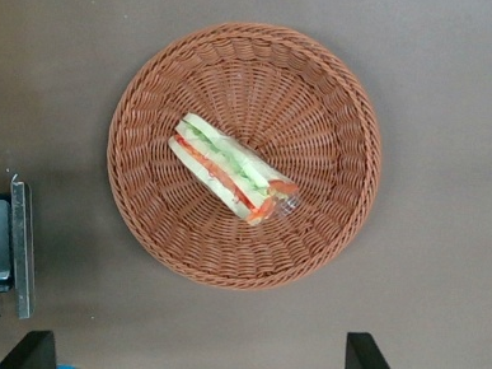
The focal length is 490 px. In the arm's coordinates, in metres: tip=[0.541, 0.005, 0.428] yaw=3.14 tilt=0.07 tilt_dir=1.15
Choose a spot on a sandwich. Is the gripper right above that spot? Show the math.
Sandwich: at (230, 168)
Spot straight below the gripper: (236, 156)
Gap right in the image ≈ -0.005 m
Gap up in the image ≈ -0.012 m
Image right, in the arm's axes = (cos(yaw), sin(yaw)) = (cos(3.14), sin(3.14)) = (-1.000, 0.002)
Image up, in the arm's axes = (-sin(yaw), cos(yaw)) = (-0.002, -1.000)
Move = gap right · image right + gap up · image up = -0.005 · (-1.000, 0.002) + (-0.012) · (-0.002, -1.000) = (0.005, 0.012) m
Goal = tip + move = (0.541, 0.005) + (0.005, 0.012) = (0.546, 0.017) m
Distance to move = √(0.005² + 0.012²) = 0.013 m
Lined up (within 0.02 m)? 0.013 < 0.02, so yes
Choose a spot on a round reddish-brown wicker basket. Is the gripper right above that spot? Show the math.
Round reddish-brown wicker basket: at (315, 87)
Spot straight below the gripper: (236, 156)
Gap right in the image ≈ 0.087 m
Gap up in the image ≈ 0.064 m
Image right, in the arm's axes = (cos(yaw), sin(yaw)) = (cos(3.14), sin(3.14)) = (-1.000, 0.002)
Image up, in the arm's axes = (-sin(yaw), cos(yaw)) = (-0.002, -1.000)
Move = gap right · image right + gap up · image up = 0.087 · (-1.000, 0.002) + 0.064 · (-0.002, -1.000) = (-0.087, -0.064) m
Goal = tip + move = (0.541, 0.005) + (-0.087, -0.064) = (0.454, -0.059) m
Distance to move = √((-0.087)² + (-0.064)²) = 0.108 m
Lined up (within 0.02 m)? 0.108 ≥ 0.02, so no
